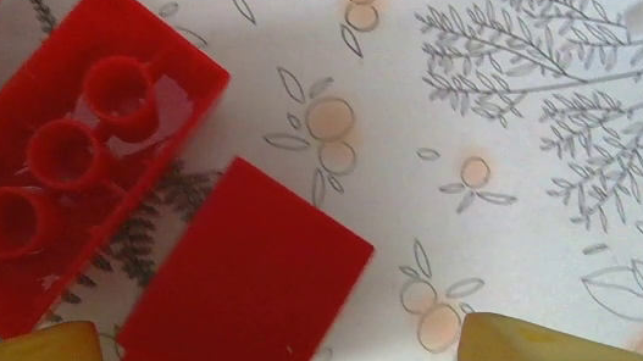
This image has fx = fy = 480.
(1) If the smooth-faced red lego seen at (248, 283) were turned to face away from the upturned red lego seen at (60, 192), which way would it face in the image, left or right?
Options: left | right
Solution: right
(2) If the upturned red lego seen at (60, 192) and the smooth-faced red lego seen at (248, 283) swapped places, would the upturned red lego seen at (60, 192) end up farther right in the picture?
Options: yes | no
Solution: yes
